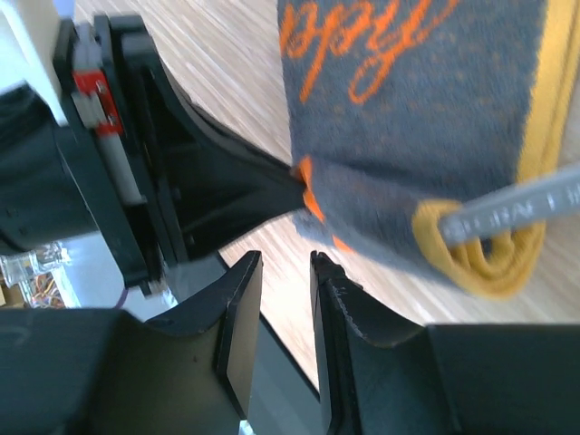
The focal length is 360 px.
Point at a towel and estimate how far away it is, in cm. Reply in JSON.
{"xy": [428, 104], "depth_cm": 15.6}
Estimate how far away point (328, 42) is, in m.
0.180
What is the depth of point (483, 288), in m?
0.138
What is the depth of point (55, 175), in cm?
12.2
